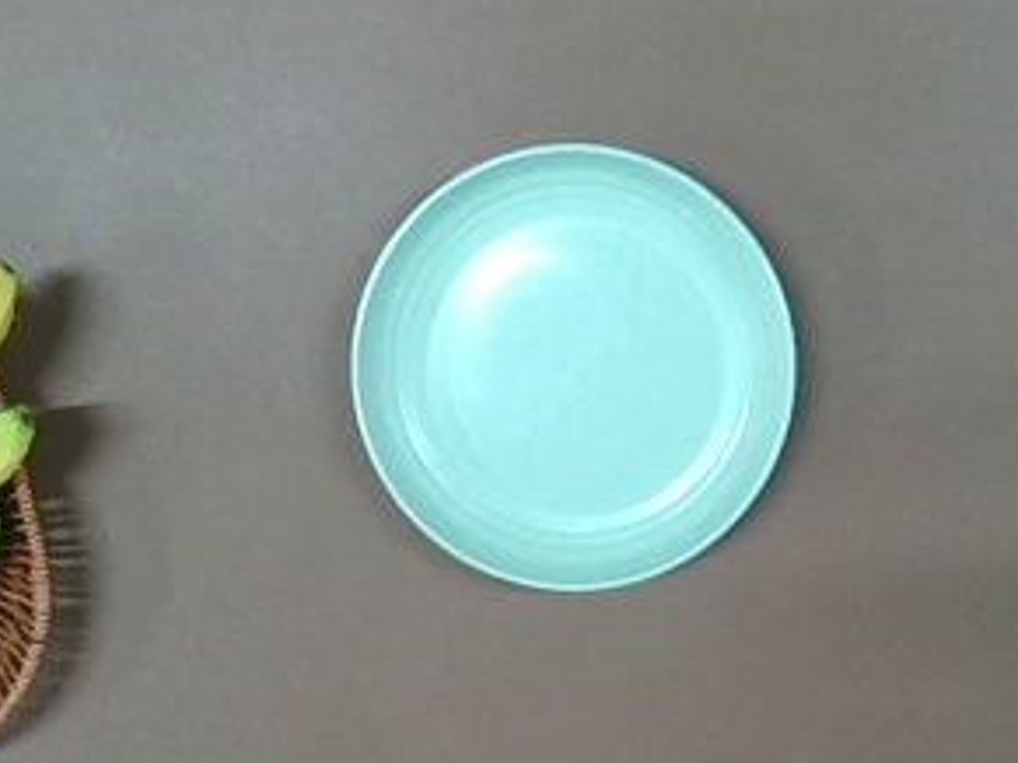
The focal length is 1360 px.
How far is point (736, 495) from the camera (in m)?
0.616
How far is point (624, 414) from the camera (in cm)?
62.7
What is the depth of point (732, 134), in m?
0.603
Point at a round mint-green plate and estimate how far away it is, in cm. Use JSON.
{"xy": [571, 355], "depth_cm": 62.3}
